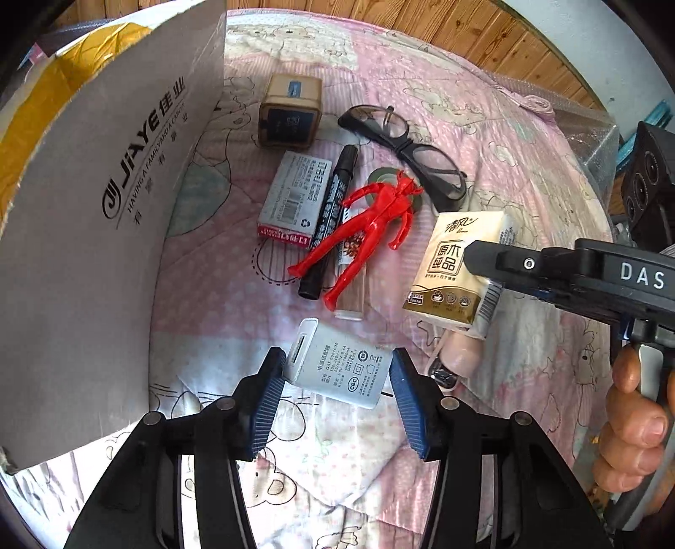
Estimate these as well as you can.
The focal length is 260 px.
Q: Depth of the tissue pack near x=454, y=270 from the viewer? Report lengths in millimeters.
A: 134
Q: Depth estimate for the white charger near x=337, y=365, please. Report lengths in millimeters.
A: 104
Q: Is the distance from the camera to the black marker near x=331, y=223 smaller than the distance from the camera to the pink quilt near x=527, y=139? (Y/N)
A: Y
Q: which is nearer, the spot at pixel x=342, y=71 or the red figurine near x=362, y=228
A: red figurine near x=362, y=228
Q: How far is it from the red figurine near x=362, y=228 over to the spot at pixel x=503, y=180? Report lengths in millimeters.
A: 240
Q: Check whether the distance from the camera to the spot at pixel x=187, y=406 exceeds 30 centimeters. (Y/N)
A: N
